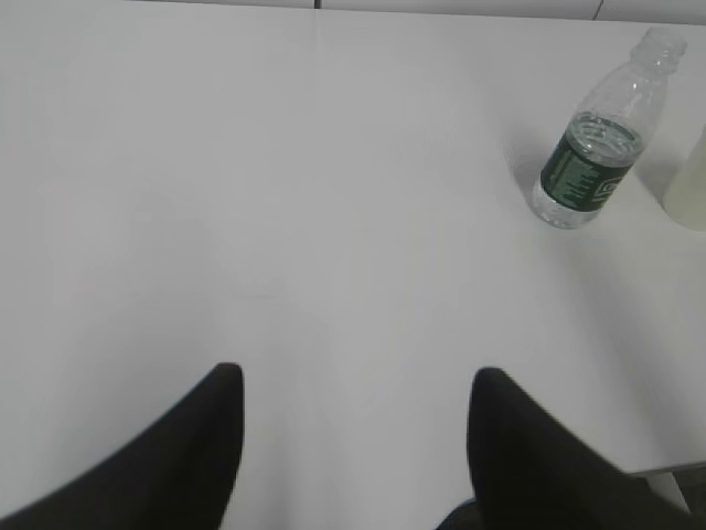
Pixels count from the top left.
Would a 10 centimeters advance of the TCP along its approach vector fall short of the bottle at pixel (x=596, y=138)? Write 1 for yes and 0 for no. 1
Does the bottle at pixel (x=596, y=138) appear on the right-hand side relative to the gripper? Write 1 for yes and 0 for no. 1
